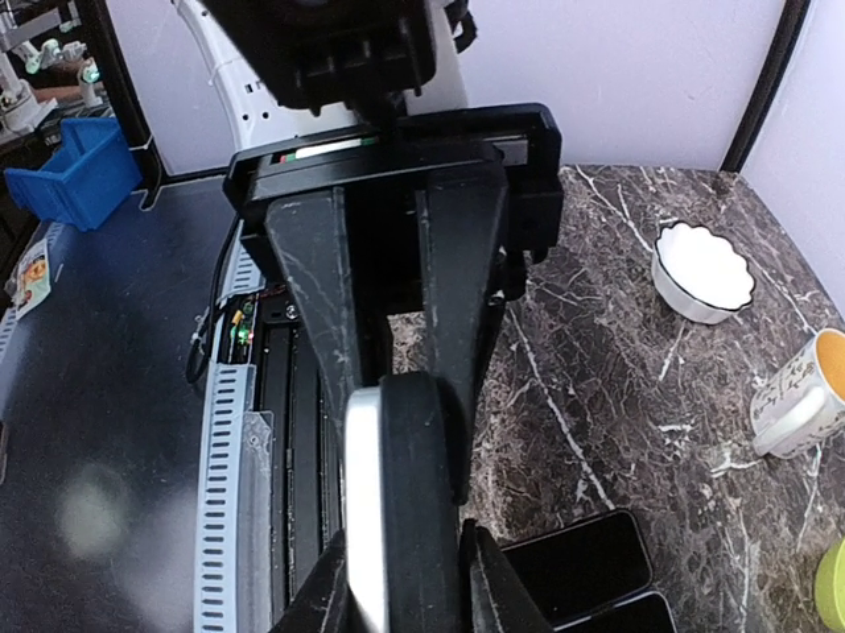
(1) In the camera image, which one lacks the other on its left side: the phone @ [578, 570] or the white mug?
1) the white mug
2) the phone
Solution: 2
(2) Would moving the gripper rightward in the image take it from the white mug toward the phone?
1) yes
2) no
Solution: 2
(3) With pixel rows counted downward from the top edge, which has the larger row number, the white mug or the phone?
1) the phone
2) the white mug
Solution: 1
